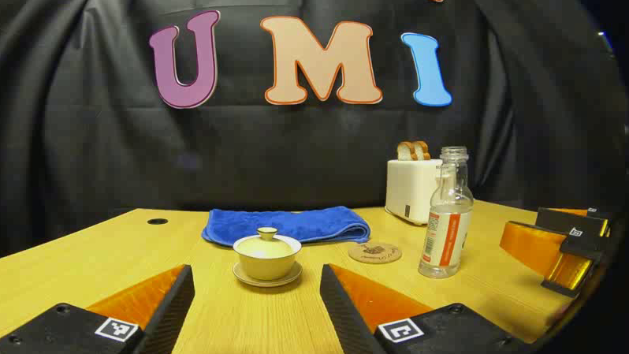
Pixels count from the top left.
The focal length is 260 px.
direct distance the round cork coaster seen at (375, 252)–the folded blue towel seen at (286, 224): 184 mm
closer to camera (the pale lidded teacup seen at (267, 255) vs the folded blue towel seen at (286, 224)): The pale lidded teacup
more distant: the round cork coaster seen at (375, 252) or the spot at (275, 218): The spot at (275, 218)
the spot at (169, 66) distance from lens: 568 mm
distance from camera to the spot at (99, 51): 485 mm
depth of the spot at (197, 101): 591 mm
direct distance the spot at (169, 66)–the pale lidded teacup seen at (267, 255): 652 mm
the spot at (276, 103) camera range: 647 mm
